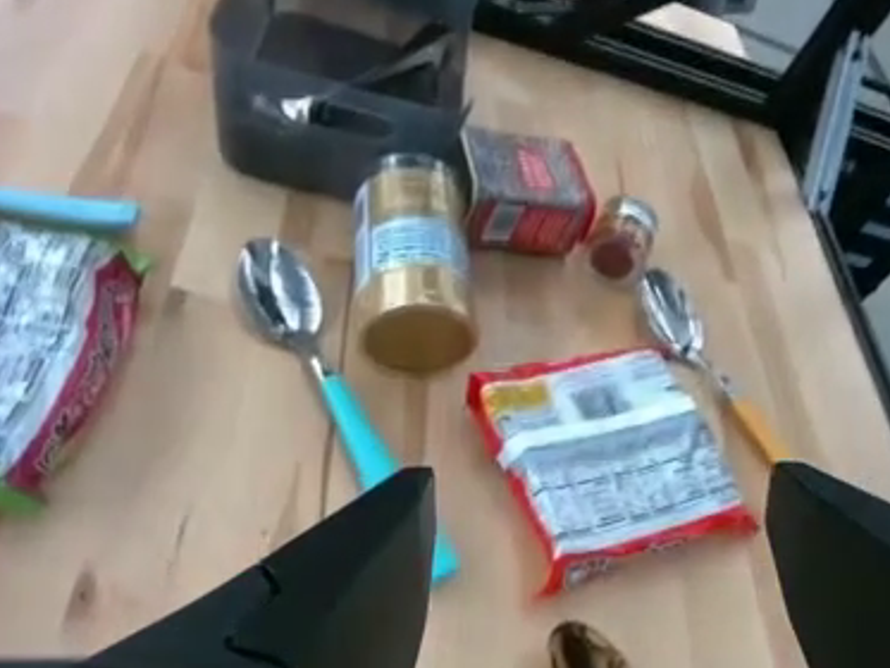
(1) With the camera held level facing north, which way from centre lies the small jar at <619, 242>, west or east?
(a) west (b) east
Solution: (b) east
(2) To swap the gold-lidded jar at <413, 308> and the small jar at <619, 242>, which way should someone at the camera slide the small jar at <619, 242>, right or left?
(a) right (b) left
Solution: (b) left
